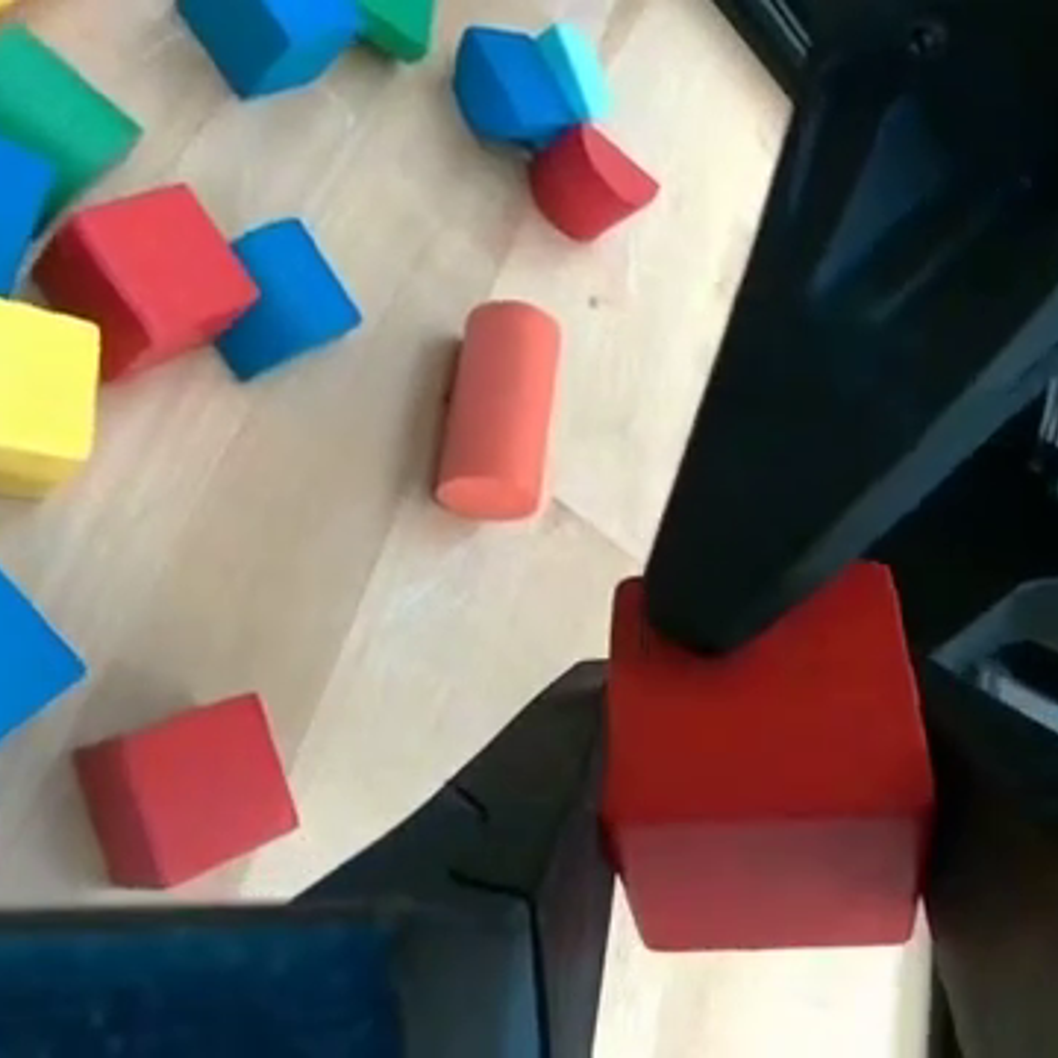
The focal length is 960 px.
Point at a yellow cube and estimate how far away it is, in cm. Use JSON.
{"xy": [1, 357], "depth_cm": 17.8}
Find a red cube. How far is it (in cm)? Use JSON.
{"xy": [183, 780], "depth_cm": 18.5}
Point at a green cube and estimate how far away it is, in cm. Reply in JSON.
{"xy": [13, 86], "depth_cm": 19.9}
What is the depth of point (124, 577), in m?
0.212
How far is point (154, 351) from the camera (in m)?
0.211
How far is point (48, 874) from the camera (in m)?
0.189
